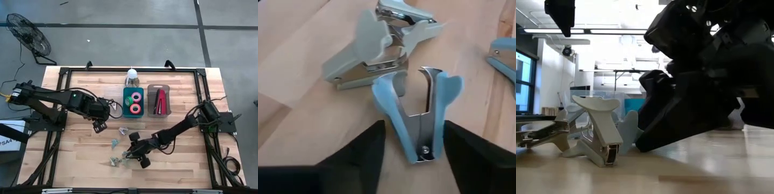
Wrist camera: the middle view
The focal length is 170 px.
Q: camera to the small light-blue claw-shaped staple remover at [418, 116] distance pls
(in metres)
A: Estimated at 0.096 metres.
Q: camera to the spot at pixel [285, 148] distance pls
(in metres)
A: Estimated at 0.104 metres.
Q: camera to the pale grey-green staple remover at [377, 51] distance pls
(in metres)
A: Estimated at 0.084 metres.
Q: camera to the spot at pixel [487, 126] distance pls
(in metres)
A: Estimated at 0.116 metres.
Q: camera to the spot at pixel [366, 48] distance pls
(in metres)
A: Estimated at 0.090 metres.
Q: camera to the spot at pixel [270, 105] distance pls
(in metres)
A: Estimated at 0.116 metres.
